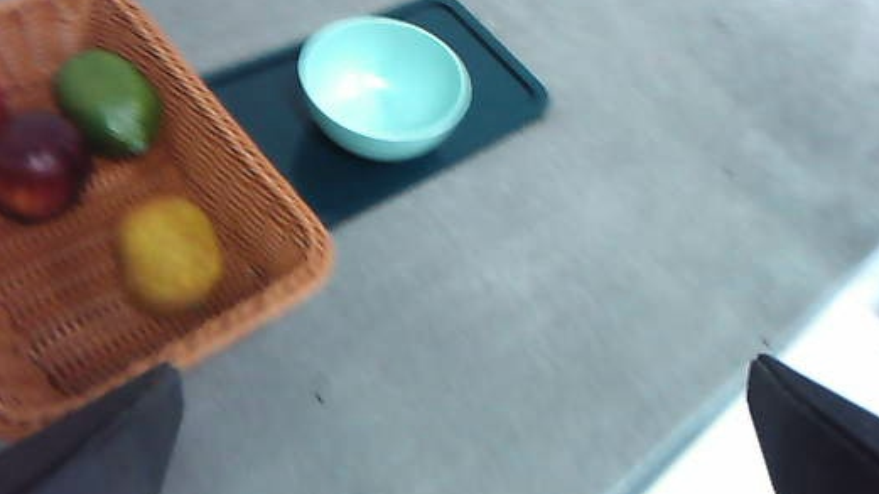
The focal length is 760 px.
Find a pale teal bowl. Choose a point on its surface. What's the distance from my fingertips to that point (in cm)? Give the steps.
Where the fingertips would meet: at (475, 380), depth ~ 12.3 cm
Pale teal bowl: at (385, 86), depth ~ 60.4 cm
Ahead = object depth - fingertip depth = 60.4 - 12.3 = 48.1 cm
Right of the fingertips ~ -6.7 cm
Down from the fingertips ~ -11.6 cm
Distance = sqrt(ahead**2 + right**2 + down**2) = sqrt(48.1**2 + (-6.7)**2 + (-11.6)**2) = 49.9 cm
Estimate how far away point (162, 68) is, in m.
0.509
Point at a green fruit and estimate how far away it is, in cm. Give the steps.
Pixel: (105, 95)
Opposite edges: (75, 57), (147, 148)
Apparent size = sqrt((147 - 75)**2 + (148 - 57)**2) = 116 px
Actual size ~ 7.3 cm
Distance = focal length * actual size / apparent size = 760 * 7.3 / 116 = 47.8 cm
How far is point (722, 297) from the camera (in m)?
0.571
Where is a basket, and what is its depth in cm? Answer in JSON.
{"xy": [34, 326], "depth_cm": 44.1}
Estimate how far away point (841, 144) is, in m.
0.703
